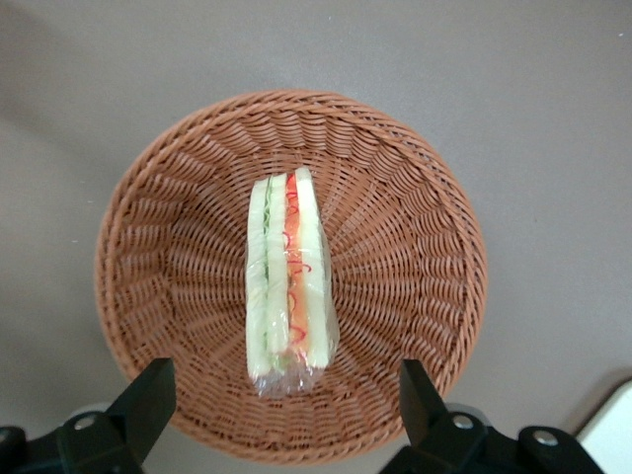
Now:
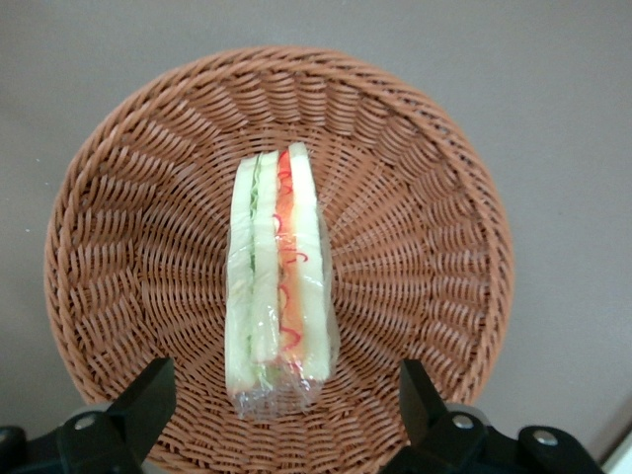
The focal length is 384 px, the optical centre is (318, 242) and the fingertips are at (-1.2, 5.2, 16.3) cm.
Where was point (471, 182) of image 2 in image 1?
[450, 201]
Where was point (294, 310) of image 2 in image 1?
[300, 312]
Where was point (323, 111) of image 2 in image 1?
[324, 138]
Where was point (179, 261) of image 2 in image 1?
[203, 266]
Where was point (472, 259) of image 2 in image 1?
[453, 264]
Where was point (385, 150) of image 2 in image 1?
[378, 170]
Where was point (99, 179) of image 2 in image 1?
[137, 201]
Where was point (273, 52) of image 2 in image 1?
[280, 95]
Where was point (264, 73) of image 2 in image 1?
[273, 112]
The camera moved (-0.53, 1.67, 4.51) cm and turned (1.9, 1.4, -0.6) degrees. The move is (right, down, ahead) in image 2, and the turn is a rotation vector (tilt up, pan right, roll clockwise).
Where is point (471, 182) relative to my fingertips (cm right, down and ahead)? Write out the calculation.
Same point in image 1: (450, 201)
Lens distortion: small
Without the rotation = (450, 201) rotated by (-1.9, -1.4, 0.6) degrees = (440, 215)
Shift in y = 215 - 182 = 33 px
Pixels from centre = 215 - 242 = -27 px
Depth = (focal length × move down - pixels from centre × move ahead) / shift = (384 × 1.67 - (-27) × 4.51) / 33 = (641.28 - (-121.77)) / 33 = 763.05 / 33 = 23.1 cm
Right of the camera = (x - centre x) × depth / focal length = (471 - 318) × 23.1 / 384 = 9.2 cm
Down from the camera = (y - centre y) × depth / focal length = (182 - 242) × 23.1 / 384 = -3.6 cm
Offset = (right, down, depth) - fingertips = (9.2, -3.6, 23.1) - (-1.2, 5.2, 16.3) = (10.4, -8.8, 6.8) cm
Would closing now pinch that exact spot? no
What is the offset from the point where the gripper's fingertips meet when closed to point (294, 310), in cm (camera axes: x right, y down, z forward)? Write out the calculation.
Same point in image 1: (300, 312)
Lens distortion: small
Without the rotation = (300, 312) rotated by (-1.9, -1.4, 0.6) degrees = (290, 325)
Shift in y = 325 - 310 = 15 px
Pixels from centre = 325 - 242 = 83 px
Depth = (focal length × move down - pixels from centre × move ahead) / shift = (384 × 1.67 - 83 × 4.51) / 15 = (641.28 - 374.33) / 15 = 266.95 / 15 = 17.8 cm
Right of the camera = (x - centre x) × depth / focal length = (294 - 318) × 17.8 / 384 = -1.1 cm
Down from the camera = (y - centre y) × depth / focal length = (310 - 242) × 17.8 / 384 = 3.2 cm
Offset = (right, down, depth) - fingertips = (-1.1, 3.2, 17.8) - (-1.2, 5.2, 16.3) = (0.1, -2.0, 1.5) cm
Would closing now pinch that exact spot? no
